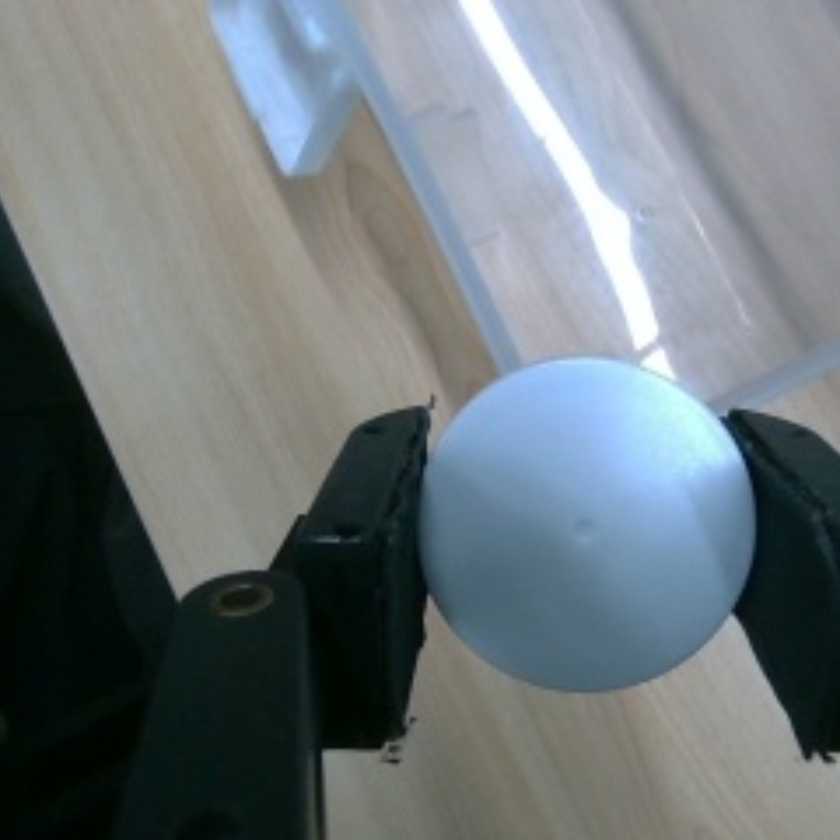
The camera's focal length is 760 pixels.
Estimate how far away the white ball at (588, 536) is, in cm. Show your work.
Physical span ≈ 3.8 cm
Opposite edges: (588, 362), (588, 687)
Apparent span = 687 - 362 = 325 px
Distance = focal length · physical span / apparent span = 760 · 3.8 / 325 = 8.9 cm
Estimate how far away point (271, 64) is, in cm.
23.3
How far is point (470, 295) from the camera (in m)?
0.28
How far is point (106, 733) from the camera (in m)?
0.06
